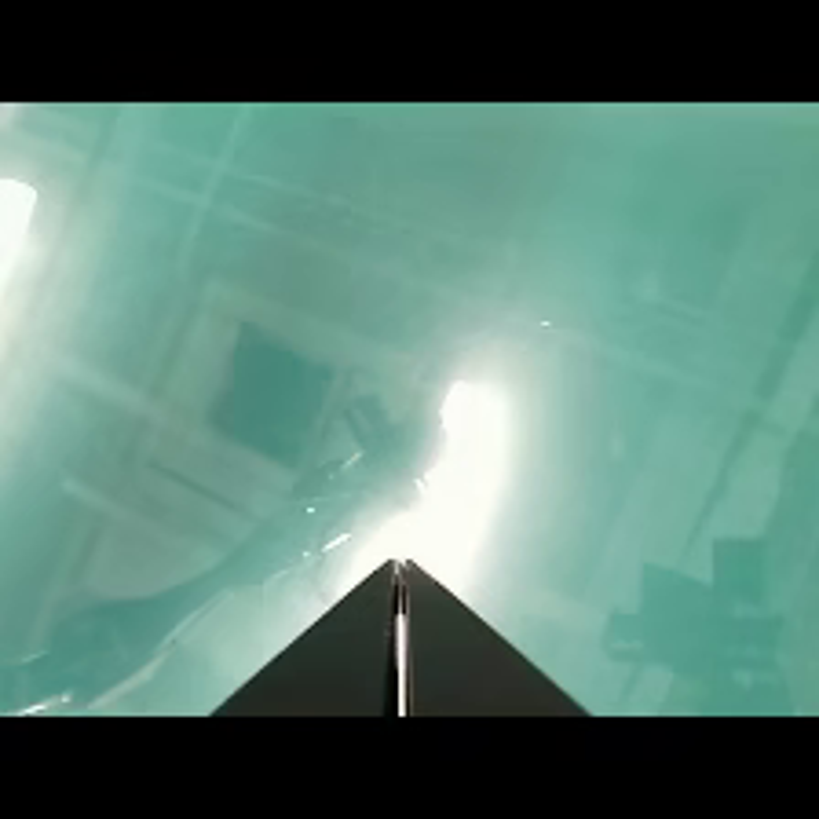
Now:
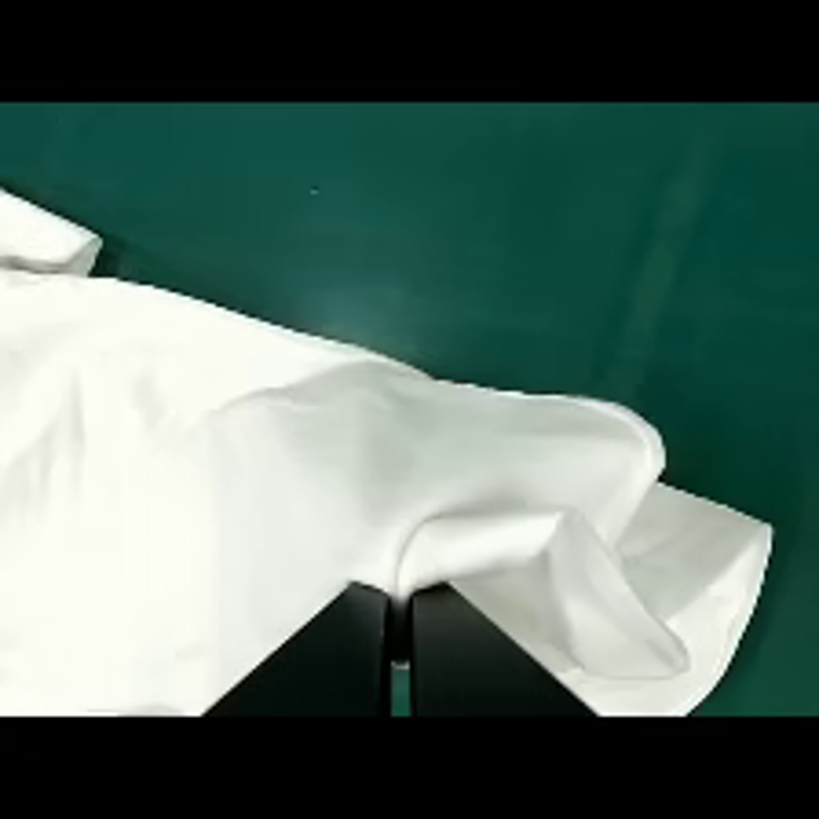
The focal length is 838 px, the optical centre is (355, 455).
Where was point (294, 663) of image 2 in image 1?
on the gripper
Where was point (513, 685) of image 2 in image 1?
on the gripper
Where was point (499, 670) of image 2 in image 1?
on the gripper
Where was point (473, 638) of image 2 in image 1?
on the gripper
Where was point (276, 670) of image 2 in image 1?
on the gripper
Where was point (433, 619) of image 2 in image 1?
on the gripper
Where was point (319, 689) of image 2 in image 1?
on the gripper
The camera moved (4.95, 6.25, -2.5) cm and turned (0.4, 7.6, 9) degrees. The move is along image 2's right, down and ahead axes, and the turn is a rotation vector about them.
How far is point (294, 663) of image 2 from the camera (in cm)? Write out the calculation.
Match in image 1: it moves with the camera, so can't triangulate
Depth by eye ≈ 11.9 cm
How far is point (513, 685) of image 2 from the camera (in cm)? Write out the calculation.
Match in image 1: it moves with the camera, so can't triangulate
Depth by eye ≈ 11.1 cm
